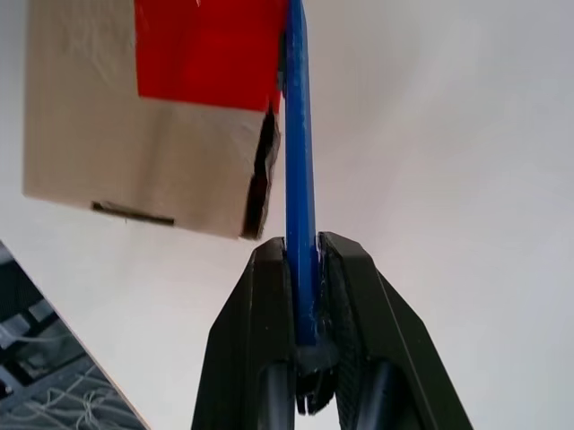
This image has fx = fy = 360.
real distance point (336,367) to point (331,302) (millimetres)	13
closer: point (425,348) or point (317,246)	point (425,348)
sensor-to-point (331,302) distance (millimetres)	75
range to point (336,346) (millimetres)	70
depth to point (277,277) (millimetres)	73
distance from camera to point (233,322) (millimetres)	66
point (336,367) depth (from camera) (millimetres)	69
